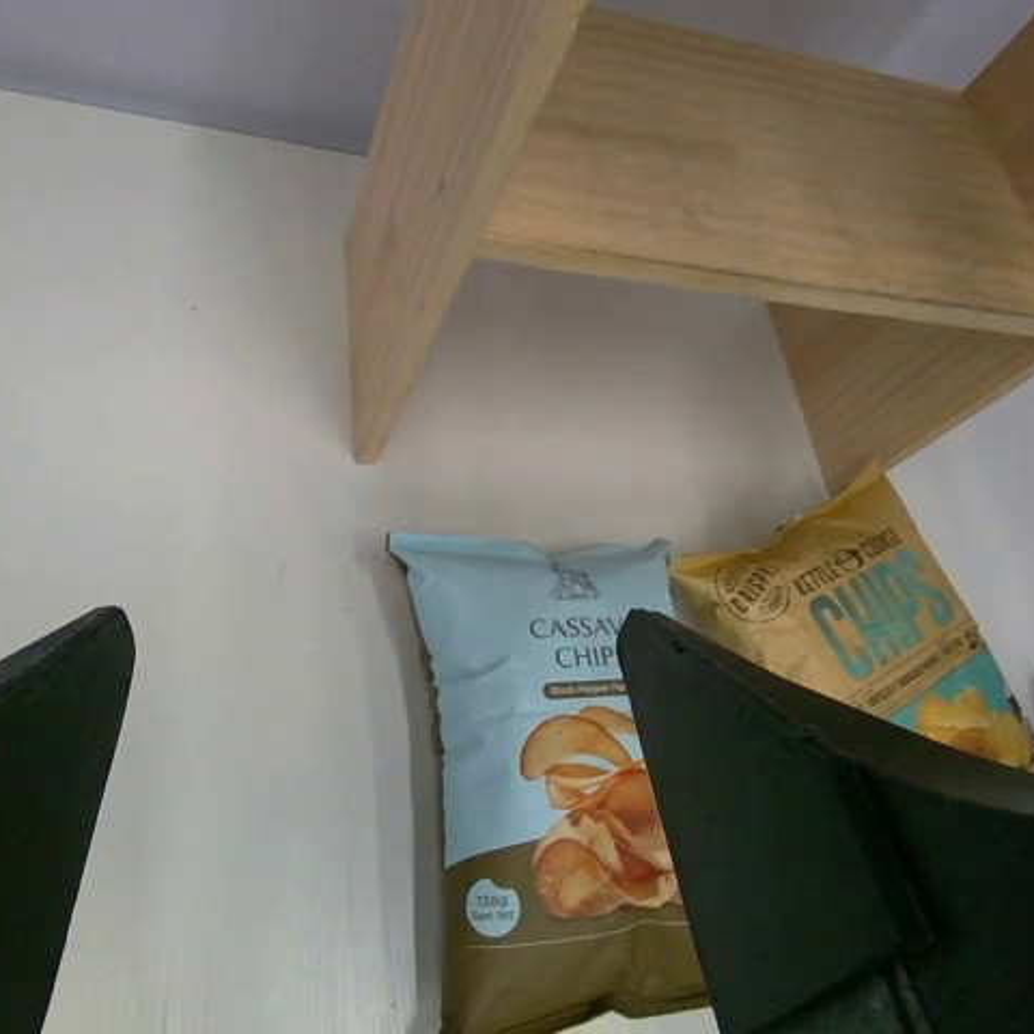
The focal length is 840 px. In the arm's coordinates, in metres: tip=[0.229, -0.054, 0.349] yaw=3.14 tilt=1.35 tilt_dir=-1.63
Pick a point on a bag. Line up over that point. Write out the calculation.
Bag: at (565, 910)
Where the gripper would land: (232, 850)
Error right in the image ≈ 0.159 m
Error up in the image ≈ -0.029 m
Image right, in the arm's axes = (cos(yaw), sin(yaw)) = (cos(3.14), sin(3.14)) = (-1.000, 0.002)
Image up, in the arm's axes = (-sin(yaw), cos(yaw)) = (-0.002, -1.000)
Move = error right × image right + error up × image up = 0.159 × (-1.000, 0.002) + (-0.029) × (-0.002, -1.000) = (-0.159, 0.029) m
Goal = tip + move = (0.229, -0.054) + (-0.159, 0.029) = (0.070, -0.025) m
Length of the move = √((-0.159)² + 0.029²) = 0.162 m
Lined up before moving (within 0.02 m)? 0.162 ≥ 0.02, so no
